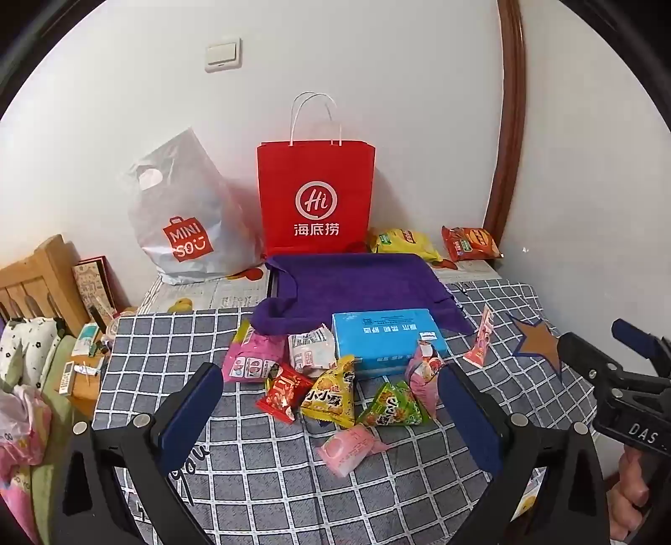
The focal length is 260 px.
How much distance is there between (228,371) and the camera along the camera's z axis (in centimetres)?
30.5

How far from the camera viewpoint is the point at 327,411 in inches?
10.78

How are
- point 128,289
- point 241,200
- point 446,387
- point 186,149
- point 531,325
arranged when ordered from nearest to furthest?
point 446,387
point 186,149
point 531,325
point 241,200
point 128,289

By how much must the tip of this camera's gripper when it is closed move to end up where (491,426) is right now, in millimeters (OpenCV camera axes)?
(51, 8, -69)

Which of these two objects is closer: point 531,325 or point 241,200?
point 531,325

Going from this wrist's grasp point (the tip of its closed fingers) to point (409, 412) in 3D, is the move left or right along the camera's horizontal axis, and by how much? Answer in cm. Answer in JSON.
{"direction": "right", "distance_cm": 9.5}

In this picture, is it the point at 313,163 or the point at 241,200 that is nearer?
the point at 313,163

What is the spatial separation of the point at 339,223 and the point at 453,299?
0.28 metres

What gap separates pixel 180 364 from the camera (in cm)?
34.2

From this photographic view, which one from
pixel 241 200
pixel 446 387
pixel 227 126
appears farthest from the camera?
pixel 241 200

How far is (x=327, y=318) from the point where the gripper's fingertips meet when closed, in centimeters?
26.2

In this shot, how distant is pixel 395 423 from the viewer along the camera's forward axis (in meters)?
0.28

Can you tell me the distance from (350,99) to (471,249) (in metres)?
0.51

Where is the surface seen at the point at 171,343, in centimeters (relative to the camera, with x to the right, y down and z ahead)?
(-27.0, 8.8, 37.1)

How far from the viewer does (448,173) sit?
62.9 centimetres

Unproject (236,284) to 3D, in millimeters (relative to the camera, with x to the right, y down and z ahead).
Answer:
(-198, -15, 519)

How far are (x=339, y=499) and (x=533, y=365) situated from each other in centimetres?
39.2

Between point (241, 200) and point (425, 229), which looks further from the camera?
point (425, 229)

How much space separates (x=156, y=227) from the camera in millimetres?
420

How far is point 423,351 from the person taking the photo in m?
0.30

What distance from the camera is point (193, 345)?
1.234ft

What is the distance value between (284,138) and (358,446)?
0.61 meters

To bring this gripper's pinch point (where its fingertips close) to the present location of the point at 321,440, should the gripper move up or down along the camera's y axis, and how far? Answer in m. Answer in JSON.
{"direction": "down", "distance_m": 0.144}

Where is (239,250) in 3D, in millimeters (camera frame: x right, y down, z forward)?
(-194, -86, 520)

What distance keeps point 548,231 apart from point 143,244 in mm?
1005

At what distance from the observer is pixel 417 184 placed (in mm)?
638

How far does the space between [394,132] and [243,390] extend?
647 millimetres
